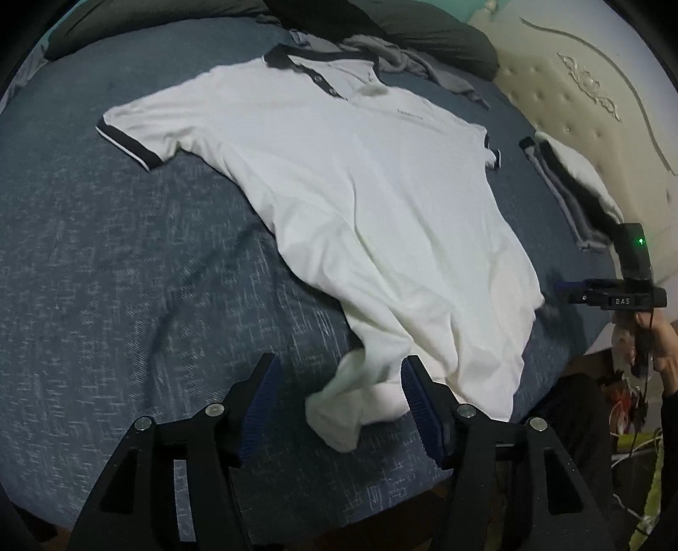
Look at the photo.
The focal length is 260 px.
**Question:** Give me the depth of the point at (156, 162).
A: 305 millimetres
B: 456 millimetres
C: 205 millimetres
**Answer:** C

**Question:** How far away does the point at (300, 171) sit from the point where this was shot?
A: 754 millimetres
B: 364 millimetres
C: 524 millimetres
D: 253 millimetres
**Answer:** D

**Question:** How far away from the viewer does the point at (172, 390) sit?
A: 150 millimetres
B: 107 millimetres
**Answer:** A

**Question:** I'd like to know the distance between the point at (300, 171) and the point at (420, 391).
A: 240 millimetres
B: 168 millimetres
C: 117 millimetres
D: 344 millimetres
**Answer:** A

**Question:** Camera distance of the point at (155, 282)?
A: 55 millimetres
B: 117 millimetres
C: 80 millimetres
D: 170 millimetres
**Answer:** D

**Question:** Roughly how much farther back than the point at (420, 391) is the point at (375, 396)?
A: 91 millimetres
B: 146 millimetres
**Answer:** A

**Question:** Using depth, how far is the point at (156, 162) from the point at (172, 390)?
A: 227 millimetres
B: 111 millimetres
C: 463 millimetres
**Answer:** A

**Question:** Along the viewing direction, how far away is the point at (227, 159)?
A: 449 millimetres
B: 231 millimetres
**Answer:** B

